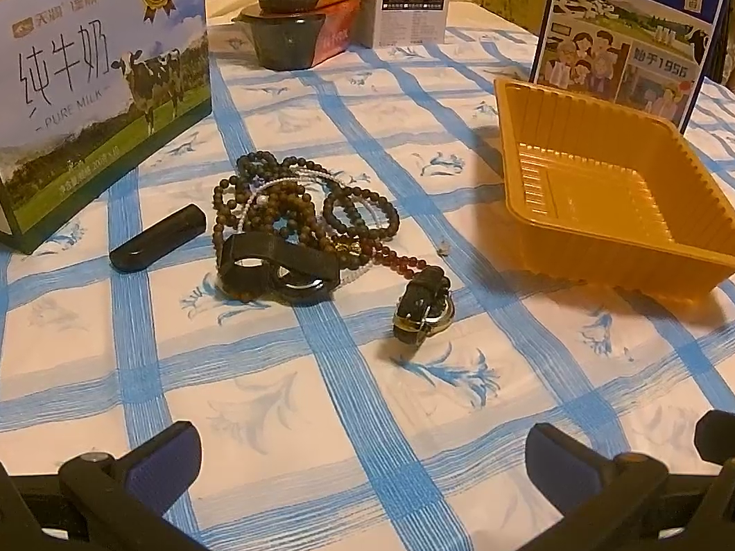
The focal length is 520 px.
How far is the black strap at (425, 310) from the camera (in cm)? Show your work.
Physical size ≈ 4.8 cm
Endpoints: (409, 344), (444, 272)
Size in pixels = sqrt((444 - 409)^2 + (344 - 272)^2) = 80 px
Distance = focal length * physical size / size in pixels = 520 * 4.8 / 80 = 31.2 cm
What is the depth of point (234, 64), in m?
0.631
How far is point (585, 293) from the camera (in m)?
0.350
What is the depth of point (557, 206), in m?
0.431
